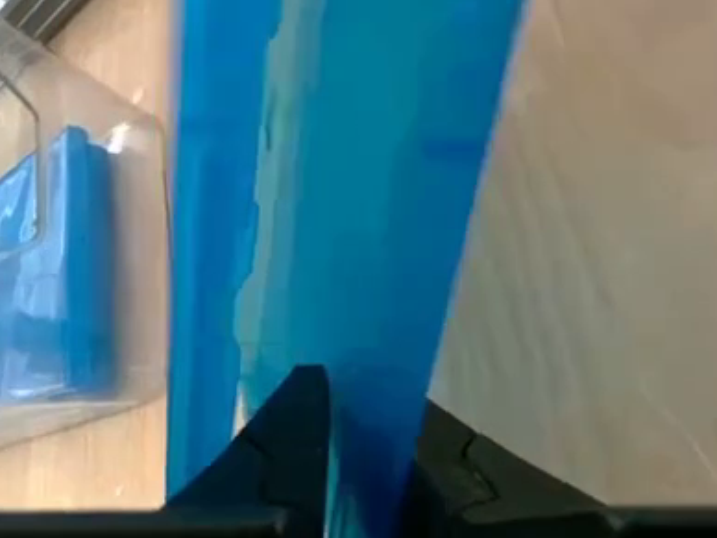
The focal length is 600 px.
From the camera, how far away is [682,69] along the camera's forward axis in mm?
169

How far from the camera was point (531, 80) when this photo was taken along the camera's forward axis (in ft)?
0.62

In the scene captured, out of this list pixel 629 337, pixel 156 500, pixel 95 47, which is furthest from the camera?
pixel 95 47

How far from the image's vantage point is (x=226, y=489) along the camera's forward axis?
6.1cm

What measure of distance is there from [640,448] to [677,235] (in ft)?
0.18

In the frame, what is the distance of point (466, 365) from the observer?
18.3cm

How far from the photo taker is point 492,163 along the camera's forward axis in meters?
0.19

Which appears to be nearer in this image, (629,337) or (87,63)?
(629,337)

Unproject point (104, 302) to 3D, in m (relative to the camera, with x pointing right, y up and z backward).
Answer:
(-0.120, -0.016, -0.268)

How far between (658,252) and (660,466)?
0.173 feet

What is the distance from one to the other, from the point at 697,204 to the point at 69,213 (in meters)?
0.24

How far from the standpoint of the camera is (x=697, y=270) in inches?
6.23

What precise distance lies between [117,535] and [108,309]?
0.26 meters

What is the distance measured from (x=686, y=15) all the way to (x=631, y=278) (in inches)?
2.82

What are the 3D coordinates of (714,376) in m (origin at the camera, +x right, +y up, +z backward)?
(0.083, -0.025, -0.152)

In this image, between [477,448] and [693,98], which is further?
[693,98]

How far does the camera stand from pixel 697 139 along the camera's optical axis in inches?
6.44

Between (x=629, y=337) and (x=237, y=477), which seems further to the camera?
(x=629, y=337)

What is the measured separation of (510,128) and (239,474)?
0.15 m

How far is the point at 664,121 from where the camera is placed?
16.9cm

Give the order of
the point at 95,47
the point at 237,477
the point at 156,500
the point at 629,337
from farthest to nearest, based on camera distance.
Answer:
1. the point at 95,47
2. the point at 156,500
3. the point at 629,337
4. the point at 237,477

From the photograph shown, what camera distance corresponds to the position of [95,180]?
0.920ft

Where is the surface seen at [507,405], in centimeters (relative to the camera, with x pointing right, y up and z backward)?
(4.1, -3.8, -17.5)
